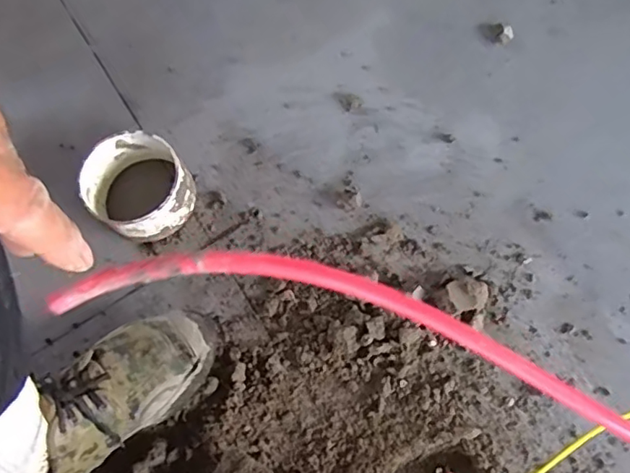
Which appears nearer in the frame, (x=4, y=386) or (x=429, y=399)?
(x=4, y=386)

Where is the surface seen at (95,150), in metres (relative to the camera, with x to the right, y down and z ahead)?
(-0.241, -0.095, 0.620)

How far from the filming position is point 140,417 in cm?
54.2

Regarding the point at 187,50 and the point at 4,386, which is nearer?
the point at 4,386

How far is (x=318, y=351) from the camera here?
1.936 feet

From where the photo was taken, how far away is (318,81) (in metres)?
0.705

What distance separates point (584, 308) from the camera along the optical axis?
0.597 meters

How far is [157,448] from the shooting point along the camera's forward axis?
1.853 ft

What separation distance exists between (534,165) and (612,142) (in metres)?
0.098

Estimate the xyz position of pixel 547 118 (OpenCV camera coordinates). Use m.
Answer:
(0.282, -0.142, 0.667)

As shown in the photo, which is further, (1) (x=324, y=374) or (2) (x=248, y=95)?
(2) (x=248, y=95)

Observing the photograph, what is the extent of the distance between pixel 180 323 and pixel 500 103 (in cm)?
45.3

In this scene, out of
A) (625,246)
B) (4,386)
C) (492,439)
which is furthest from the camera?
(625,246)

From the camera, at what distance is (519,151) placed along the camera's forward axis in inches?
25.85

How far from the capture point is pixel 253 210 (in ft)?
2.160

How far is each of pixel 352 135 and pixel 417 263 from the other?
17.5 centimetres

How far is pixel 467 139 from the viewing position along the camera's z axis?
0.664 meters

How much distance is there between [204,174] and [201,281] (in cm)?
13.4

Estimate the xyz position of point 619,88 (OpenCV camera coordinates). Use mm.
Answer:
(374, -181, 676)

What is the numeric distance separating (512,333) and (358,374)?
17.2 centimetres

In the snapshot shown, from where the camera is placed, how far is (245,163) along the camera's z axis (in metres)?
0.677

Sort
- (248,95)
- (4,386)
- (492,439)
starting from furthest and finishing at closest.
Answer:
1. (248,95)
2. (492,439)
3. (4,386)

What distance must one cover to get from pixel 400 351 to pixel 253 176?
26.7cm
